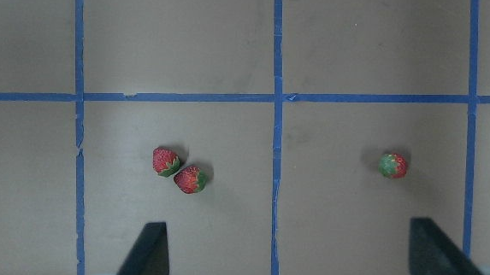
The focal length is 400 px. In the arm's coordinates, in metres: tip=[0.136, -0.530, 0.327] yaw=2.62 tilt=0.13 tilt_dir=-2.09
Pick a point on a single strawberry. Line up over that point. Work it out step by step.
Single strawberry: pixel (392, 165)
Where the gripper would land: (269, 139)
Error right in the image: about 0.141 m
Error up in the image: about -0.031 m
Image right, in the arm's axes = (cos(yaw), sin(yaw)) = (cos(2.62), sin(2.62)) = (-0.867, 0.498)
Image up, in the arm's axes = (-sin(yaw), cos(yaw)) = (-0.498, -0.867)
Move = error right * image right + error up * image up = 0.141 * (-0.867, 0.498) + (-0.031) * (-0.498, -0.867) = (-0.107, 0.097) m
Goal = tip + move = (0.136, -0.530) + (-0.107, 0.097) = (0.029, -0.433) m
Distance to move = sqrt((-0.107)^2 + 0.097^2) = 0.144 m
Already lined up (within 0.02 m)? 0.144 >= 0.02, so no
